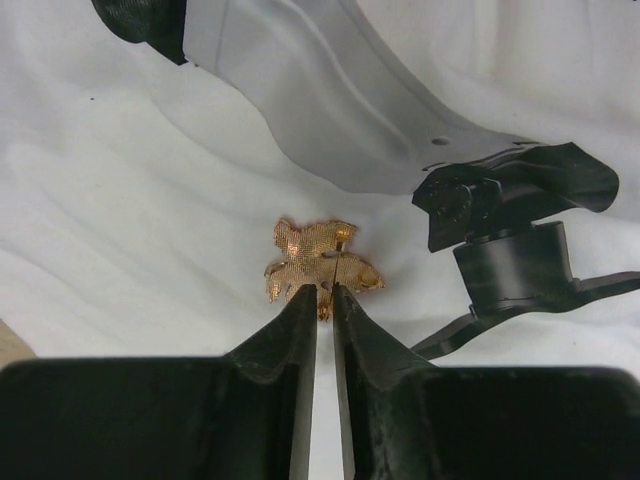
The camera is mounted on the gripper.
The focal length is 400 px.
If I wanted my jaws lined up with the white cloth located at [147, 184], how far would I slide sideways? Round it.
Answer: I'd say 0.06 meters left.
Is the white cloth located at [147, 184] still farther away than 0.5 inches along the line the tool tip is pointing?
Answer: Yes.
